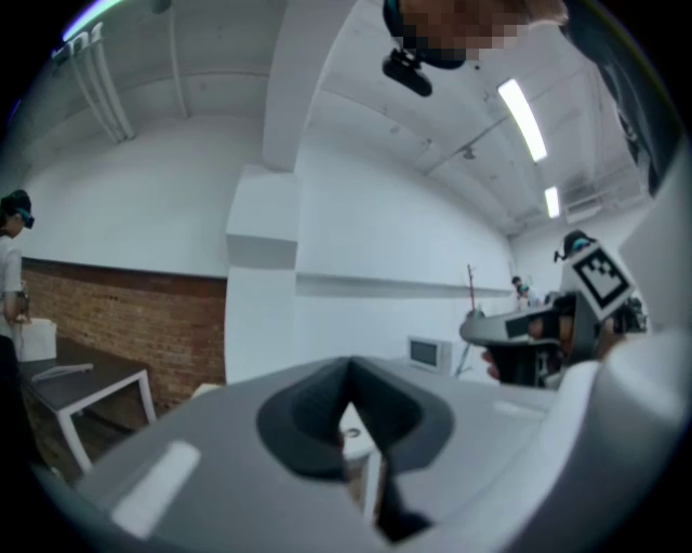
### depth of the point at (313, 214)
Use cm.
107 centimeters.

### The point at (218, 170): more than 200 centimeters from the lens or not? Yes or no?
No.

### What is the distance between the point at (277, 207) and the point at (440, 261), measured point to point in cm?
155 centimeters.

### So how far away from us is the point at (277, 207) in this picture in cm?
82 centimeters.

### Estimate how far from the lens the point at (490, 302) is. Use cm.
217 centimeters.

### Quick check: how far is the point at (490, 302) from the point at (313, 214) in cm?
295 centimeters.

### Compute the norm of the vector from the point at (453, 219) to the point at (218, 170). Use cm.
253 centimeters.

